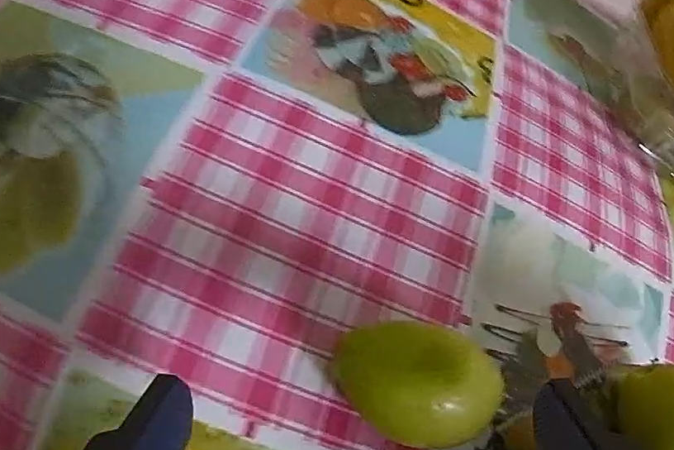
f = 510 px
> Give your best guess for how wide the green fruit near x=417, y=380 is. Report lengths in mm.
36
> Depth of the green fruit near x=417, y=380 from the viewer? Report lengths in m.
0.139
